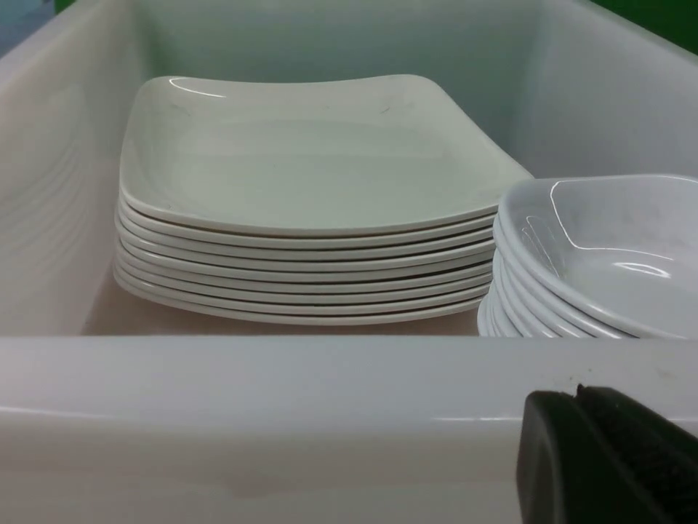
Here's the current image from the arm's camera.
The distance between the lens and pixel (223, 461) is 14.4 cm.
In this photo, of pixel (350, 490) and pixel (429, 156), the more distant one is pixel (429, 156).
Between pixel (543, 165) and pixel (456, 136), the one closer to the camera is pixel (456, 136).
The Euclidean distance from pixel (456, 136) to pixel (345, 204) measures 10.2 cm.
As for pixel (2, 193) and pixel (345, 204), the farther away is pixel (345, 204).
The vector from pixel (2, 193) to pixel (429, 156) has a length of 27.8 cm.
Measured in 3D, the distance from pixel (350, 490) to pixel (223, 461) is 3.0 cm.
